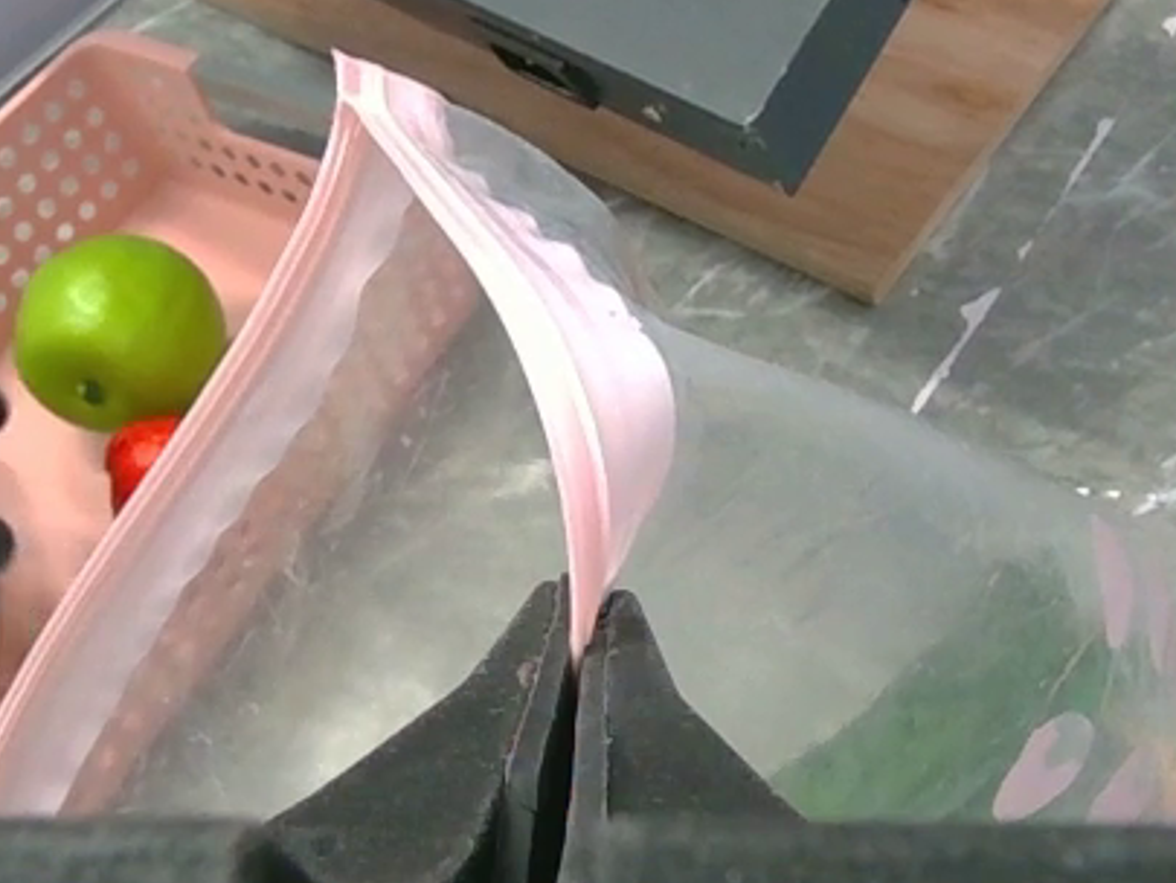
Q: Could a parallel gripper set to 120 millimetres close around the green apple @ (117, 329)? Yes or no?
A: Yes.
Q: which is nearer, the green apple @ (117, 329) or the pink slotted basket @ (100, 158)
A: green apple
Q: Report the point-to-point distance between the pink slotted basket @ (100, 158) and the green apple @ (117, 329). Measure in millimetres. Digits only.
A: 141
